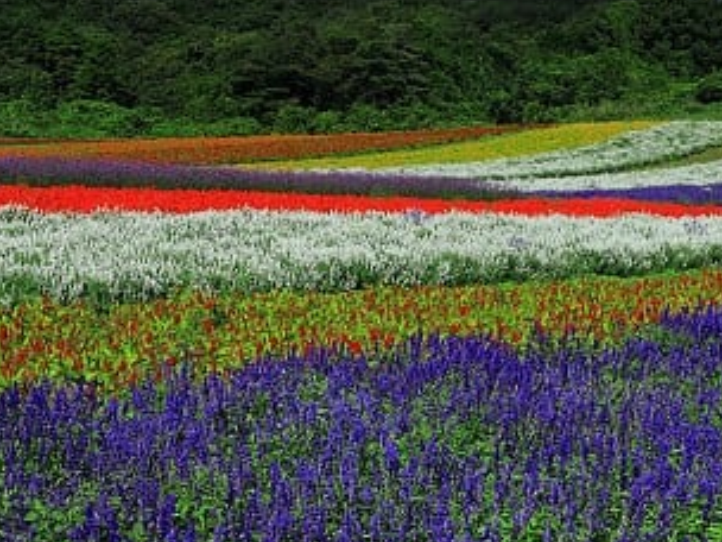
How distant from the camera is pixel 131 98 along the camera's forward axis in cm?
7251

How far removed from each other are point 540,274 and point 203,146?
29932 millimetres

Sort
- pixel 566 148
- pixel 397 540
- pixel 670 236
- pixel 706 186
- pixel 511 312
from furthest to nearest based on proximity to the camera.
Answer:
pixel 566 148
pixel 706 186
pixel 670 236
pixel 511 312
pixel 397 540

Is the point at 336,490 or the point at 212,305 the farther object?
the point at 212,305

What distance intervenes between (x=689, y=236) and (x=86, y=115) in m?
47.3

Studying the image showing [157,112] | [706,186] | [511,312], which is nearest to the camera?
[511,312]

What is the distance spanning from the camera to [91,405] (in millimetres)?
7266

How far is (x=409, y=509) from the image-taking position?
17.1 feet

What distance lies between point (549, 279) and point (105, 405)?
991 centimetres

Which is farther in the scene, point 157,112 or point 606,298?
point 157,112

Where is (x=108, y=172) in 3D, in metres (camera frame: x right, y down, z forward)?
(-5.63, -2.26, 29.13)

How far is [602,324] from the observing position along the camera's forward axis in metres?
10.8

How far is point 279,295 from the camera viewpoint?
1335cm

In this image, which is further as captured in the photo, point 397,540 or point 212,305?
point 212,305

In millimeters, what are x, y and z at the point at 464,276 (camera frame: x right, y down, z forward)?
(1373, 81, 16036)

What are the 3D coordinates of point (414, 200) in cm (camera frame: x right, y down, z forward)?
(112, -144, 2506)

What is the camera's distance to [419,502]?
5207 millimetres

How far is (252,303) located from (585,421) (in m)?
6.68

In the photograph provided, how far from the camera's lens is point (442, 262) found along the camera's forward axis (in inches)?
634

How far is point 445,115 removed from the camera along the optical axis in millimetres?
63586

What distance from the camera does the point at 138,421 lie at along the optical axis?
6.67 meters

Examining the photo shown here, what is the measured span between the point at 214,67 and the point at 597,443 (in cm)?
6979

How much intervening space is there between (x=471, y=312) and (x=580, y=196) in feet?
56.7
